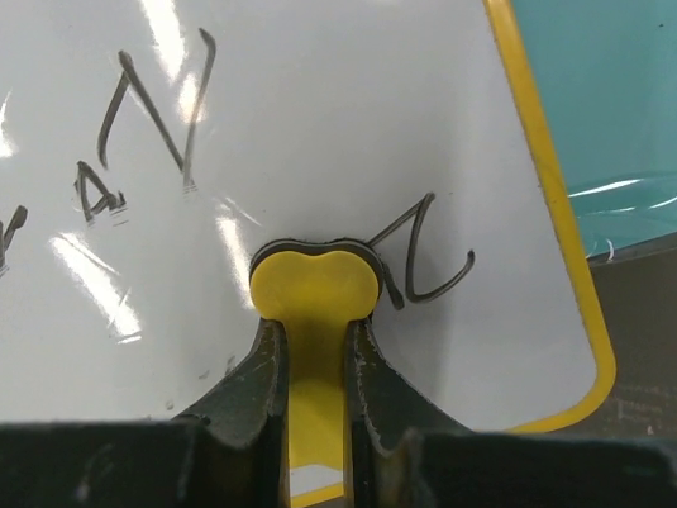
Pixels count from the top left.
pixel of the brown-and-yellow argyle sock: Can't see any brown-and-yellow argyle sock
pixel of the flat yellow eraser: (313, 281)
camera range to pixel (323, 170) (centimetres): 13.8
